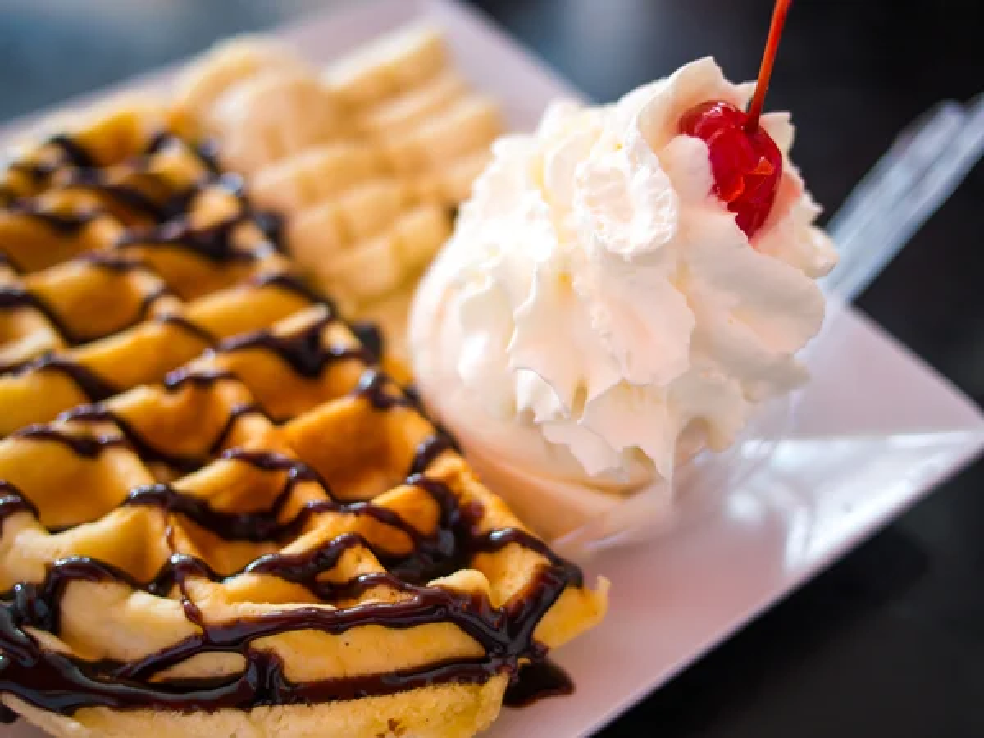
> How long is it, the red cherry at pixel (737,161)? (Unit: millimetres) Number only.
23
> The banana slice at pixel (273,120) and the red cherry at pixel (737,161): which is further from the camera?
banana slice
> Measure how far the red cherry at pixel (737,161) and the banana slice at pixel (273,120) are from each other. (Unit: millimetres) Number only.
121
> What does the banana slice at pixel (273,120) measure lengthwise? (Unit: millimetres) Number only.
28
